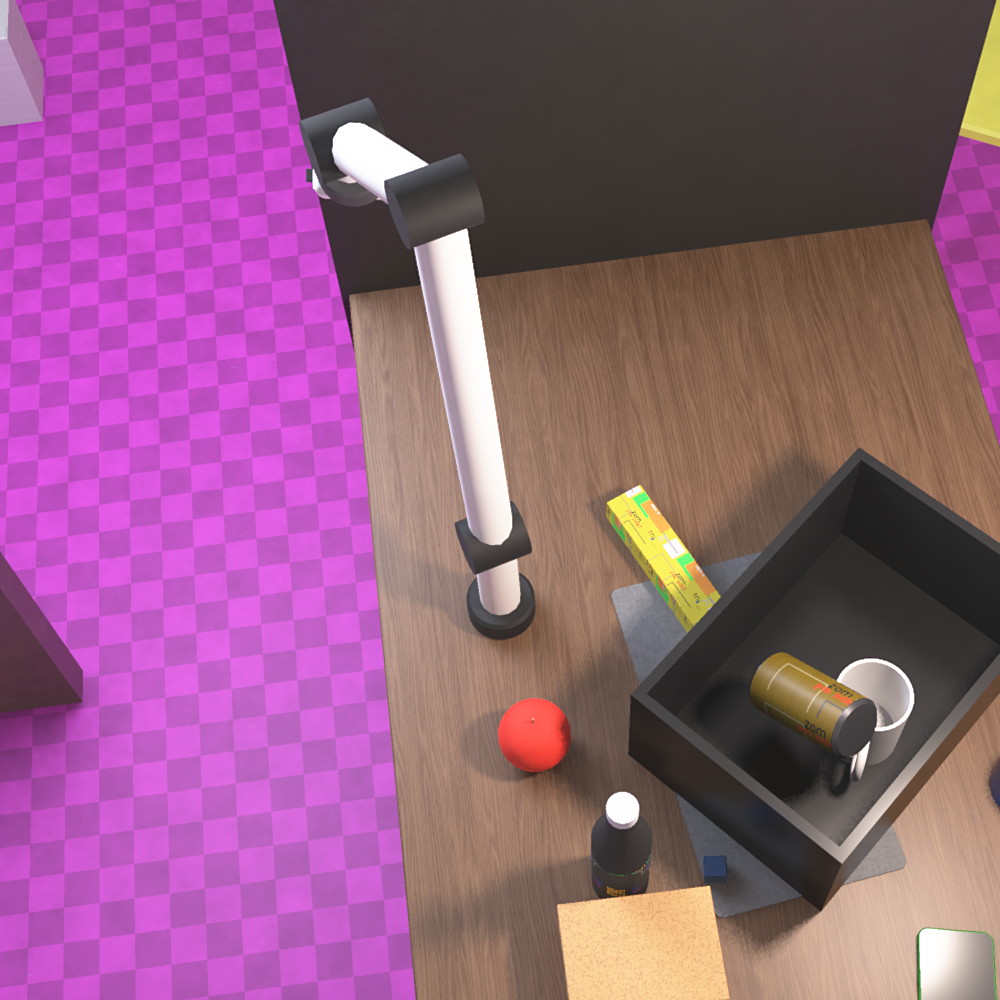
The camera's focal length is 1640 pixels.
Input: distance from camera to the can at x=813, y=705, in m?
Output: Close to 1.63 metres.
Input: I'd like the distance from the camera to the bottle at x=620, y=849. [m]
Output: Close to 1.57 metres.
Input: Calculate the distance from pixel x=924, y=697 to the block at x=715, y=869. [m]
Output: Around 0.31 metres.
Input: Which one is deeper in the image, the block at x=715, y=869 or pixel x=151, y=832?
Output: It's pixel x=151, y=832.
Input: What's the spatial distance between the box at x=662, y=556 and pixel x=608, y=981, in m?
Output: I'd say 0.49 metres.
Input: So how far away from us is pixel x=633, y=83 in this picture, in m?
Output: 1.84 metres, roughly.
